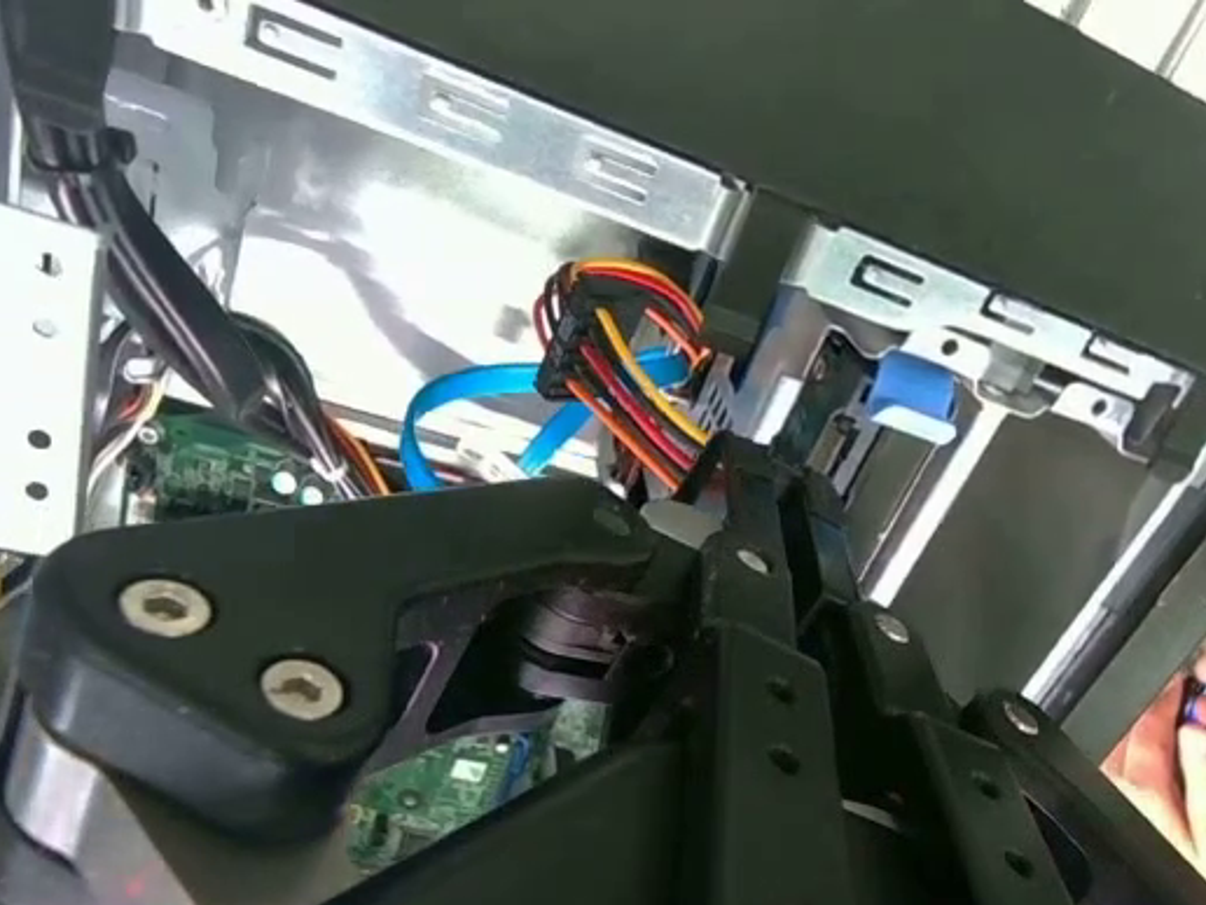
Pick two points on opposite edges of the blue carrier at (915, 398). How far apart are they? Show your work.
True size ≈ 1.4 cm
Opposite edges: (904, 431), (928, 360)
Size in pixels = sqrt((928 - 904)^2 + (431 - 360)^2) = 75 px
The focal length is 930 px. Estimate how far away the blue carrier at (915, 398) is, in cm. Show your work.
Depth = focal length * true size / size in pixels = 930 * 1.4 / 75 = 17.4 cm
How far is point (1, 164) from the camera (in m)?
0.169
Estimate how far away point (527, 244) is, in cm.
30.0
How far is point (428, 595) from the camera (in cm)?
8.6
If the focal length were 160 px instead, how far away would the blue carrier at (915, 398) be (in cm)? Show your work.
Depth = focal length * true size / size in pixels = 160 * 1.4 / 75 = 3.0 cm
